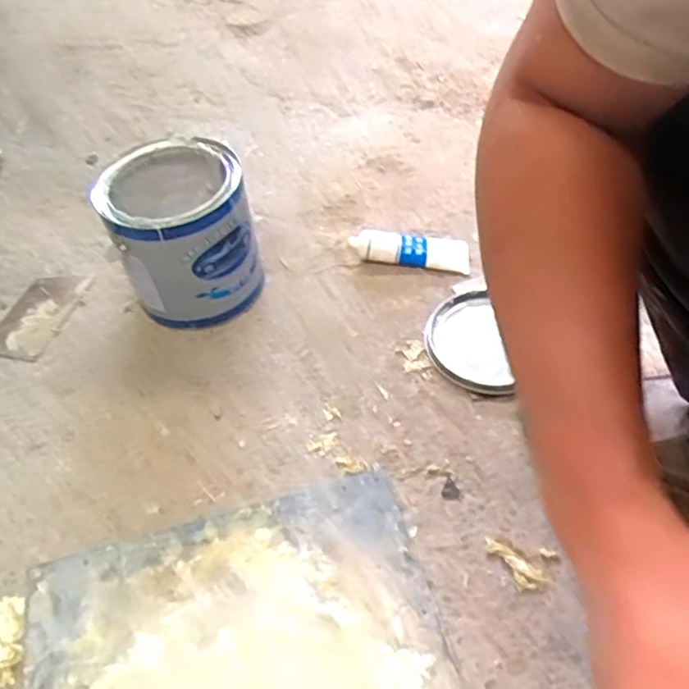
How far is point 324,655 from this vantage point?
0.494 meters

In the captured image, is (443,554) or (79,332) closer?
(443,554)

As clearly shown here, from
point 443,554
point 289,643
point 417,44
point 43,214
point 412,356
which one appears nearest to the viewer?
point 289,643

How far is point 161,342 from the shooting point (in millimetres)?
730

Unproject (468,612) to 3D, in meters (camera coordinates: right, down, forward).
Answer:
(0.103, 0.222, 0.520)

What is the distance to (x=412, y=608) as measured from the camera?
516 millimetres

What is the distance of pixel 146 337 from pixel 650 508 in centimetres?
60.1

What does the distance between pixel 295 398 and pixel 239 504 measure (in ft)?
0.431

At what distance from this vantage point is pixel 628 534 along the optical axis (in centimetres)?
25.3

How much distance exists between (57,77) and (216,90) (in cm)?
29.4

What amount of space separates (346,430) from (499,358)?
18.2 centimetres

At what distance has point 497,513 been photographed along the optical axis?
57.8 cm

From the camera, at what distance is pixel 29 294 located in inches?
30.30

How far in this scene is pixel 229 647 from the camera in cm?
49.7

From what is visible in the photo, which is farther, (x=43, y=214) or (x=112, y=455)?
(x=43, y=214)

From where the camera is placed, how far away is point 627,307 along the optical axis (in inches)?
11.73

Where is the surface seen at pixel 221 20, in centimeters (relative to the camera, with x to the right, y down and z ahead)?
(-24.2, -63.8, 123.7)

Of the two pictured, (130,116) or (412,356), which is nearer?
(412,356)

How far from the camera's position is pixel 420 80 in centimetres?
110.6

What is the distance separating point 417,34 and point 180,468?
99.7 centimetres

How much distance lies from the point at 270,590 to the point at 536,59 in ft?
1.434

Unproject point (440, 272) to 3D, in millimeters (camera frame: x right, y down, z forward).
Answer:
(118, -88, 772)

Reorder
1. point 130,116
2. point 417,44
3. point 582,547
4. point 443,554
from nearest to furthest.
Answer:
point 582,547 < point 443,554 < point 130,116 < point 417,44
